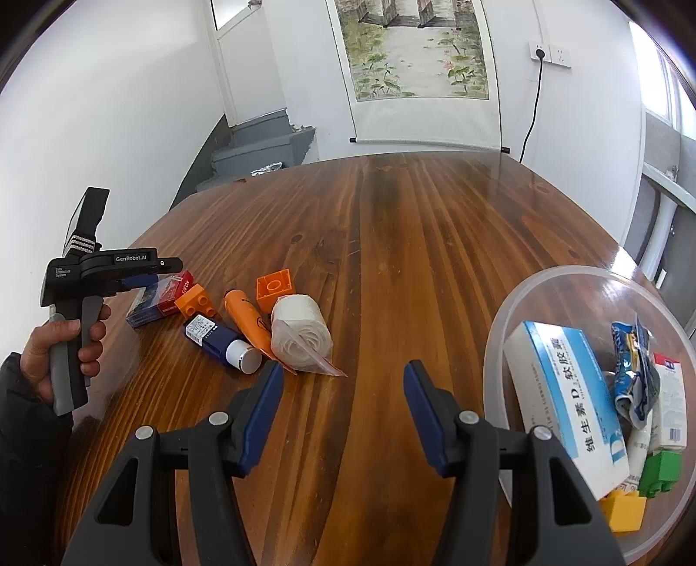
Q1. Please report the distance between the lens and pixel (297, 254).
A1. It's about 30.1 centimetres away.

Q2. Does the camera see pixel (302, 355) from a shorter distance than pixel (207, 305)? Reply YES or NO.
A2. YES

Q3. From the camera, how far is pixel (464, 513)?
A3. Its depth is about 4.0 centimetres.

Q4. What's the distance from my viewpoint to pixel (326, 76)?
A4. Estimated at 103.8 centimetres.

Q5. Where along the depth axis is pixel (150, 198), counting from the camera?
A5. 132.8 centimetres from the camera.

Q6. Depth of pixel (310, 520) from the viewer?
A6. It's roughly 10.6 centimetres from the lens.

